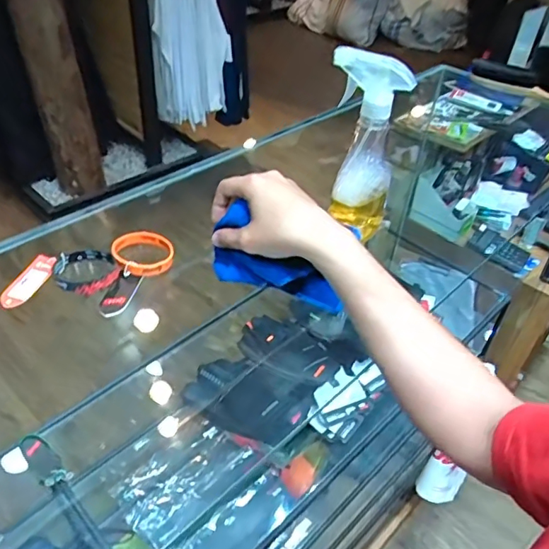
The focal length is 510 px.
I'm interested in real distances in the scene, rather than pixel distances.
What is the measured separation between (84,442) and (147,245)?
1178 millimetres

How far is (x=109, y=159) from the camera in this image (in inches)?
109.60

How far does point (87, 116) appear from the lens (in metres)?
2.31

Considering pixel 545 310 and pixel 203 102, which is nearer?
pixel 545 310

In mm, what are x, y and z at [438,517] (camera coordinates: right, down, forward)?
(485, 717, 1519)

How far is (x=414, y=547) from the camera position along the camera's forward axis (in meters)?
1.47

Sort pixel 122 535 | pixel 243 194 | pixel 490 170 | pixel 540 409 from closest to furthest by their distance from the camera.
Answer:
pixel 540 409
pixel 243 194
pixel 122 535
pixel 490 170

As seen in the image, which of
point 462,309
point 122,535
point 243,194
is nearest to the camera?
point 243,194

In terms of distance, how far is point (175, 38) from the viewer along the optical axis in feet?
7.34

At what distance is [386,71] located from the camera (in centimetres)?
50.3

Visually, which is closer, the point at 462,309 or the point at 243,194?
the point at 243,194

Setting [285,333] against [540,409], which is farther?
[285,333]

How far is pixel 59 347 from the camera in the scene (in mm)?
1910

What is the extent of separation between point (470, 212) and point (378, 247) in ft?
0.78

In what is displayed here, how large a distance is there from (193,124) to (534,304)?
1.94 meters

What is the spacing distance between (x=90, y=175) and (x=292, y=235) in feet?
7.45

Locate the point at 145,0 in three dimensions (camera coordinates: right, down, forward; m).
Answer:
(-0.533, -1.132, 2.127)

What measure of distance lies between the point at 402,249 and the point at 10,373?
55.62 inches

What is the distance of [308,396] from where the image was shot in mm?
967

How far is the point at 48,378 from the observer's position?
1.82 m

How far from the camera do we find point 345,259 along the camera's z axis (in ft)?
1.53

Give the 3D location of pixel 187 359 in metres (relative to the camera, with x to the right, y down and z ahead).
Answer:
(-0.323, 0.315, 1.903)

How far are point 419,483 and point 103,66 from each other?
2222mm
